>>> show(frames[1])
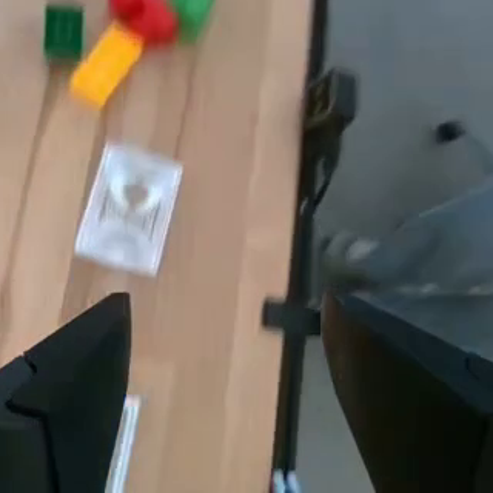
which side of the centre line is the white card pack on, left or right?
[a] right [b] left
b
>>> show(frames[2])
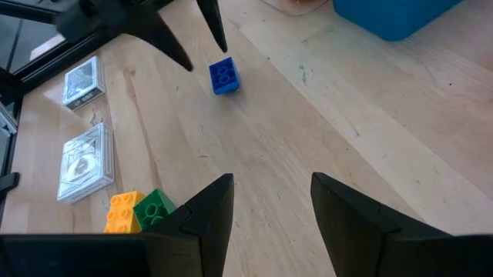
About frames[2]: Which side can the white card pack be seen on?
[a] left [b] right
a
